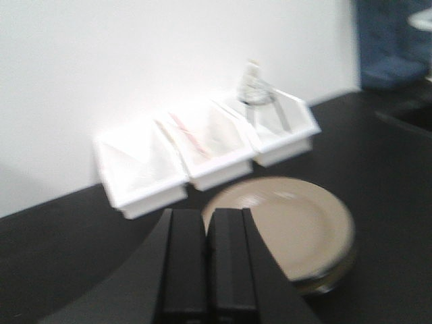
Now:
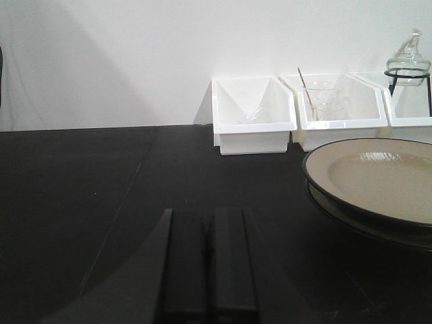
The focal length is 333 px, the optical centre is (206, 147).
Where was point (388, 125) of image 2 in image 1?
[257, 152]
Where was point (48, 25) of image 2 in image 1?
out of view
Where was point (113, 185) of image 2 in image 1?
[30, 299]
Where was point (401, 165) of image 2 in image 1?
[271, 200]
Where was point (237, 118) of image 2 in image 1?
[133, 168]
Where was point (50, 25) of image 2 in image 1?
out of view
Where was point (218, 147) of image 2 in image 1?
[122, 210]
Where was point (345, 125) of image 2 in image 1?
[224, 163]
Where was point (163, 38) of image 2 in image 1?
[32, 118]
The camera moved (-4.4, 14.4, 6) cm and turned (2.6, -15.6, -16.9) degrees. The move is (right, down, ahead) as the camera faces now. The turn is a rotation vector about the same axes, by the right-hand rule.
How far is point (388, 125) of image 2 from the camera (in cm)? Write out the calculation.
In image 1: (257, 152)
Lens distortion: small
Without the rotation = (257, 152) rotated by (-2.6, 15.6, 16.9) degrees = (349, 198)
Parallax in y = 198 − 125 = 73 px
Pixels from centre = 198 − 147 = 51 px
Depth = (focal length × move down − pixels from centre × move ahead) ÷ parallax = (333 × 14.4 − 51 × 6) ÷ 73 = (4795.2 − 306) ÷ 73 = 4489.2 ÷ 73 = 61.5 cm
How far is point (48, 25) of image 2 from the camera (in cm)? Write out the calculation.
In image 1: out of view, so can't triangulate
Estimated depth ≈ 77.2 cm
